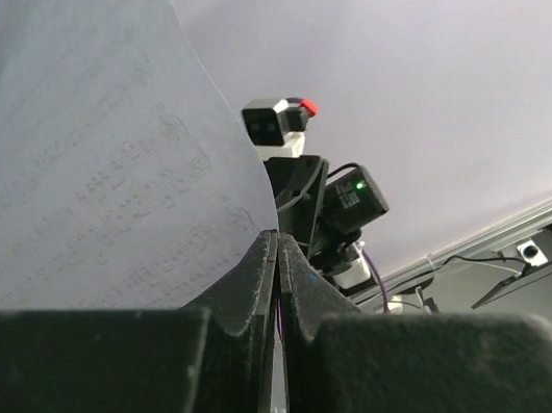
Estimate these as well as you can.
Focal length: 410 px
What's the depth to the spot at pixel (343, 36) (mm)?
709 millimetres.
What's the depth to the spot at pixel (366, 251) (mm)?
862 millimetres.
What's the depth to the spot at pixel (396, 63) (mm)?
722 millimetres.
What's the depth to the spot at pixel (30, 303) (mm)?
176 millimetres.
What's the depth to the spot at pixel (420, 16) (mm)?
692 millimetres.
What's the depth to the spot at pixel (157, 227) (mm)?
154 millimetres.
